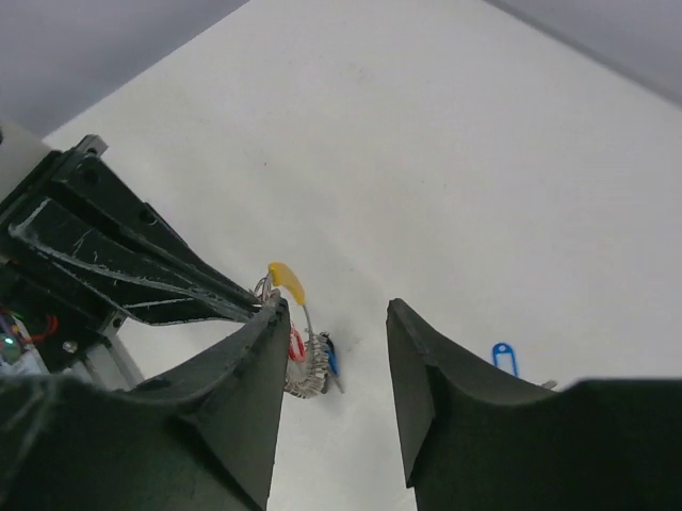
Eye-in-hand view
1. As seen in the photo, which lies farther from the camera: the spot at pixel (598,174) or the spot at pixel (500,348)? Tell me briefly.
Probably the spot at pixel (598,174).
2. what's the real distance the spot at pixel (477,187) to the spot at pixel (598,174)
Tell me briefly.
14.5 centimeters or so.
3. Of the spot at pixel (509,381) and the spot at pixel (364,433), is the latter farther from the camera? Yes or no?
yes
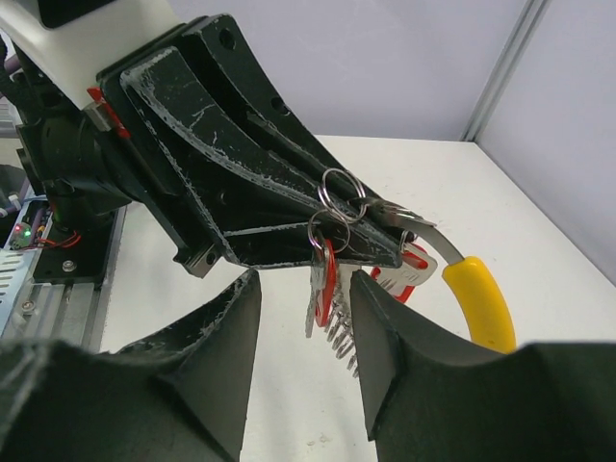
4. As seen in the photo, which lies farther from the camera: the spot at pixel (378,141) or the spot at pixel (60,50)? Tell me briefly.
Probably the spot at pixel (378,141).
5. what's the real distance the spot at pixel (166,147) to the spot at pixel (218,388)
Tell me briefly.
9.8 centimeters or so.
6. Of the spot at pixel (166,147) and the spot at pixel (218,370), is the latter farther from the camera? Yes or no?
no
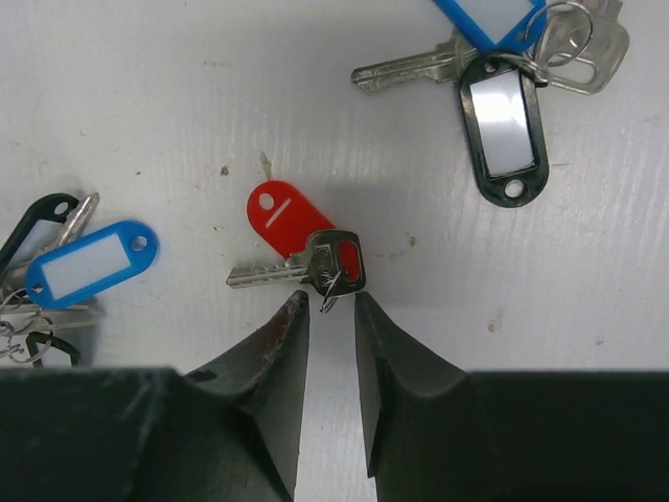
7. what's the real distance the spot at pixel (325,264) to the spot at pixel (29,247)
Tell me briefly.
13.0 centimeters or so.
8. Of the spot at pixel (557,114) and the spot at pixel (29,247), is the latter farther from the camera? Yes or no?
yes
